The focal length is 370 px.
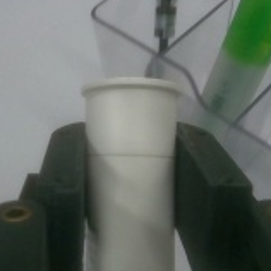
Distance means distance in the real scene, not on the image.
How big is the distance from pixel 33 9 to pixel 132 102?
30.7cm

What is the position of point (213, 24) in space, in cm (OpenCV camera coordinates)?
(3.8, -5.5, 18.8)

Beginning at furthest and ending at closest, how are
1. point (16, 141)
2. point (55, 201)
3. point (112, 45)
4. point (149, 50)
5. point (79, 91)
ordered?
point (79, 91), point (16, 141), point (112, 45), point (149, 50), point (55, 201)

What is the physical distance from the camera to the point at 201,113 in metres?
0.17

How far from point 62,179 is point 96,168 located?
1.1cm

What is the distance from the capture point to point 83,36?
319 millimetres

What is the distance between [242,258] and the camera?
0.237ft

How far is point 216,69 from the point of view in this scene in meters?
0.19

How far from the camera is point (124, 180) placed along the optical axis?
76mm

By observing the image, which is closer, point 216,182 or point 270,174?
point 216,182

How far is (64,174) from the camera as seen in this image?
0.07 metres

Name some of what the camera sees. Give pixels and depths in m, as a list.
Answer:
- white cylindrical tube (131, 204): 0.076 m

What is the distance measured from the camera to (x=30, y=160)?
0.834 ft

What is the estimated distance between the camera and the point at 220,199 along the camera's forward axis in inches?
2.74

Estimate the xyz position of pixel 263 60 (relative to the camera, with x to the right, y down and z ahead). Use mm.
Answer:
(60, -35, 183)

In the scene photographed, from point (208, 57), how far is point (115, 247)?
0.14 m

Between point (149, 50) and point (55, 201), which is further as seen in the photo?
point (149, 50)
